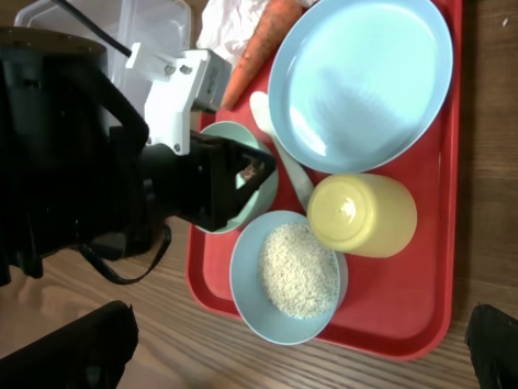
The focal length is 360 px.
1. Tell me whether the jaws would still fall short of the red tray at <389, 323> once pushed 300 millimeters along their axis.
nope
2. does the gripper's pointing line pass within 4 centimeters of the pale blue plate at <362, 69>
nope
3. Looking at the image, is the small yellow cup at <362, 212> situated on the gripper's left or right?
right
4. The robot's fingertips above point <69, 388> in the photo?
yep
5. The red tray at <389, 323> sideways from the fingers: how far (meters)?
right by 0.078 meters
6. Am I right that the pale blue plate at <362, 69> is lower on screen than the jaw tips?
nope
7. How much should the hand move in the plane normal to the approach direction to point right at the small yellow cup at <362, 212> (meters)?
right by 0.043 meters, down by 0.045 meters
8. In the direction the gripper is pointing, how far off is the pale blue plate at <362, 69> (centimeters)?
about 29.6 centimeters
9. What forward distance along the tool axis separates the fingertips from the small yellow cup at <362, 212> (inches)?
about 5.8 inches
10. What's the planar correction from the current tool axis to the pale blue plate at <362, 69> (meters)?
right by 0.060 meters, up by 0.034 meters
